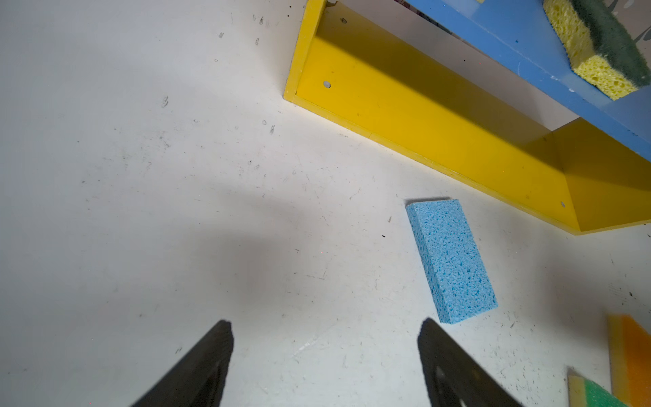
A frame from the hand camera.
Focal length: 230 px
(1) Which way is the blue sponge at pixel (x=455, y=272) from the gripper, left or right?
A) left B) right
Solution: B
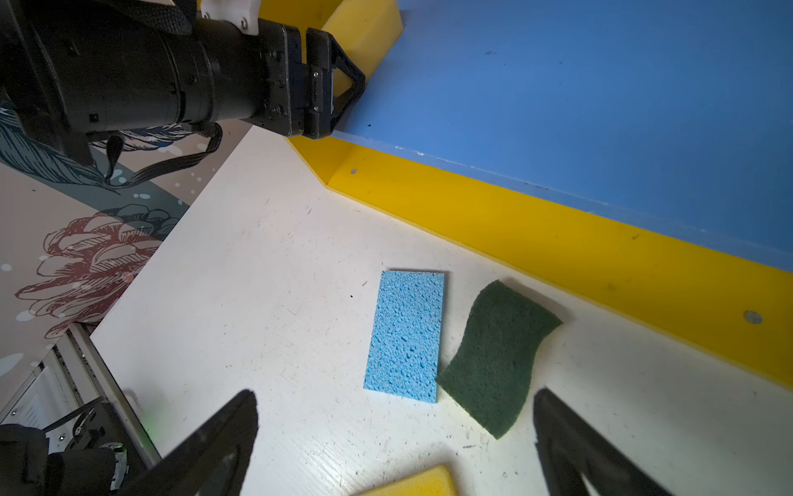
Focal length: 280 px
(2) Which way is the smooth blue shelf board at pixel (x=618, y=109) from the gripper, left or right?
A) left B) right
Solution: B
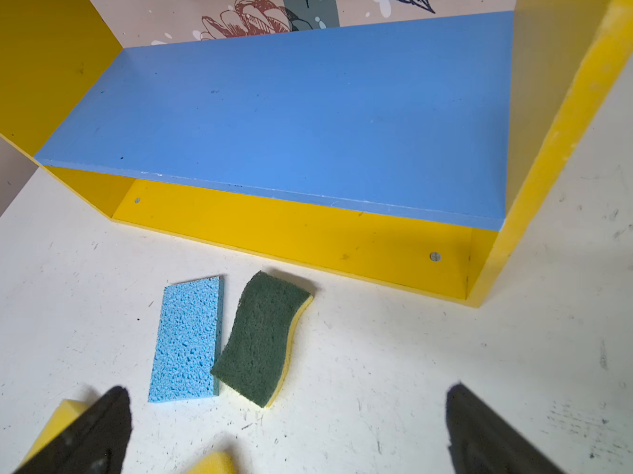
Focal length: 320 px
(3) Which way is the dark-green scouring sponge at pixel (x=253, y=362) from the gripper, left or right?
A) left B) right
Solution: A
